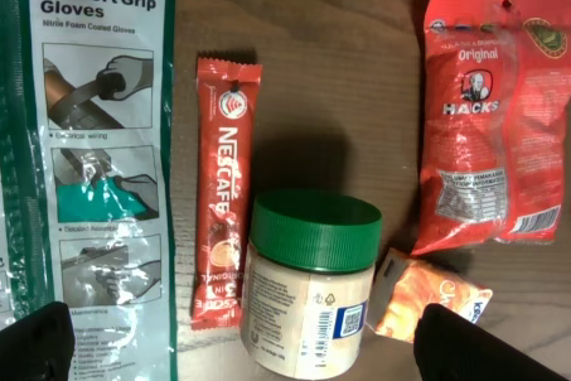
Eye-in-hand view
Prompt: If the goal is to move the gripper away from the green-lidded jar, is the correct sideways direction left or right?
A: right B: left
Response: B

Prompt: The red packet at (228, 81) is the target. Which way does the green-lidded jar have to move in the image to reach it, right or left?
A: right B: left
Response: B

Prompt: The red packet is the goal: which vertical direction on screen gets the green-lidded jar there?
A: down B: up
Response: B

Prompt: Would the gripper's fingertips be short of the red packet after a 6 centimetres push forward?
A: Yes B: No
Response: A

